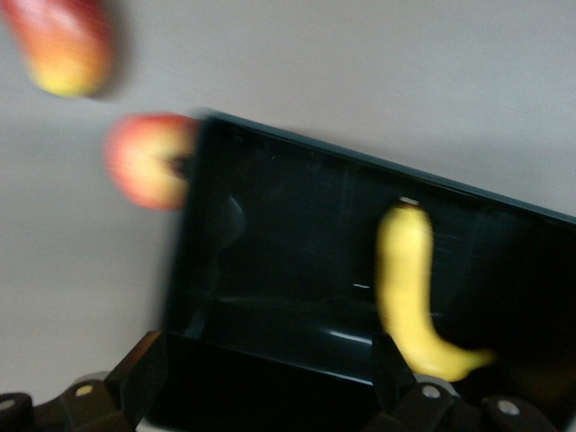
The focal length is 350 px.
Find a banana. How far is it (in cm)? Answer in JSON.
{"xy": [405, 242], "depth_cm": 29.2}
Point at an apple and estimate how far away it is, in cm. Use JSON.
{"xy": [148, 148], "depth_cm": 23.8}
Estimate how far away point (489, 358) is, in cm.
34.6
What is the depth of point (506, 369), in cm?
33.8
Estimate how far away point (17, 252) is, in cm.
34.1
